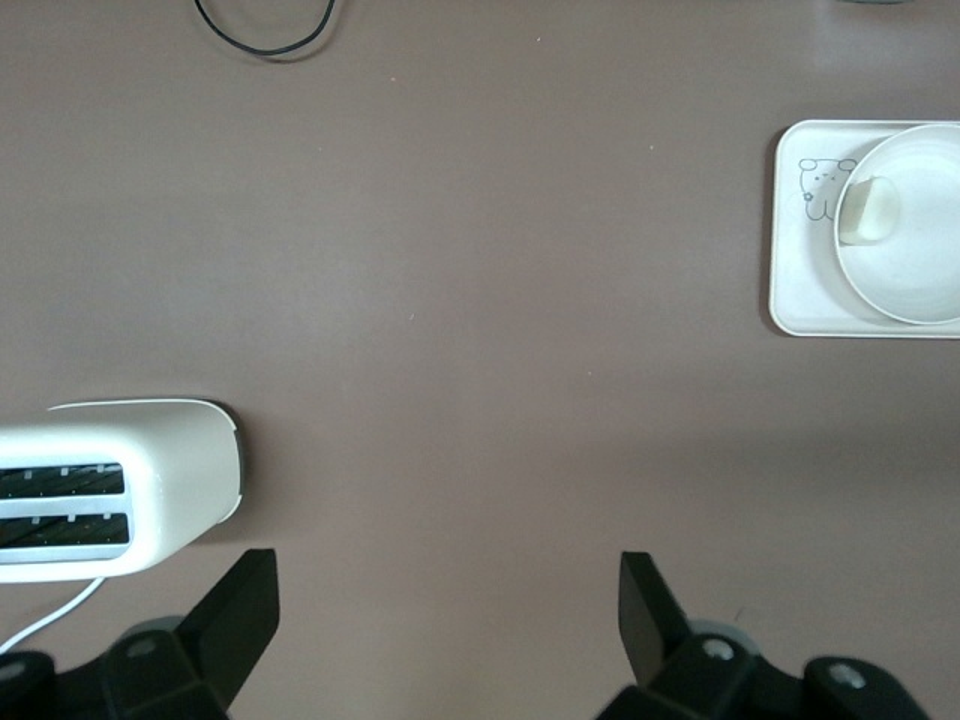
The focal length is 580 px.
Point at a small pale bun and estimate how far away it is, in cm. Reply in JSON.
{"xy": [867, 210], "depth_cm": 58.1}
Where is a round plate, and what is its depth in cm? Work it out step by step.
Pixel: (918, 261)
Opposite edges: (897, 134), (897, 320)
Size in pixels = 320 - 134 = 186 px
Physical size ~ 18.6 cm
Depth = focal length * physical size / size in pixels = 580 * 18.6 / 186 = 58.0 cm
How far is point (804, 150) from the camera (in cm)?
59.5
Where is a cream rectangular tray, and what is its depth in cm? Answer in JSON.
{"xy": [795, 293], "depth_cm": 60.6}
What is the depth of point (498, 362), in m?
0.61
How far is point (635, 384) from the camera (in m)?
0.62
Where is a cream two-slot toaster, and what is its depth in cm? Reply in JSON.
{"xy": [113, 486], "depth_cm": 49.1}
